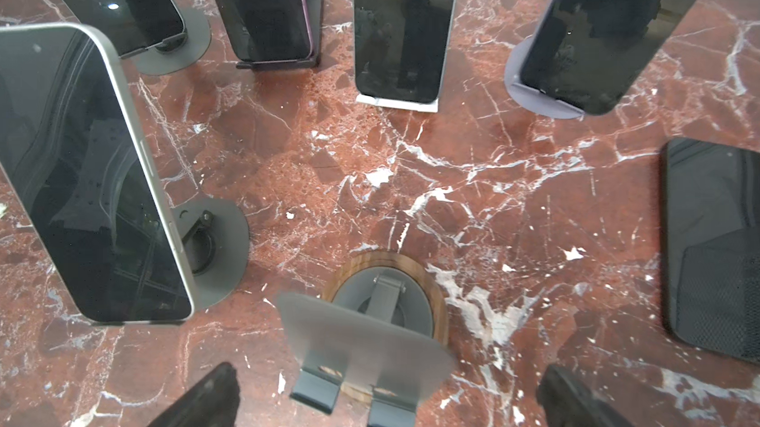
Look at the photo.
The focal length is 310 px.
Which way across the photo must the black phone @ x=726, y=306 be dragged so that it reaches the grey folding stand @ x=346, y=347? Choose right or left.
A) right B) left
B)

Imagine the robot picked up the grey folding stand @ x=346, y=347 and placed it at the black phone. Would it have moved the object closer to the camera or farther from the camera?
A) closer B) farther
B)

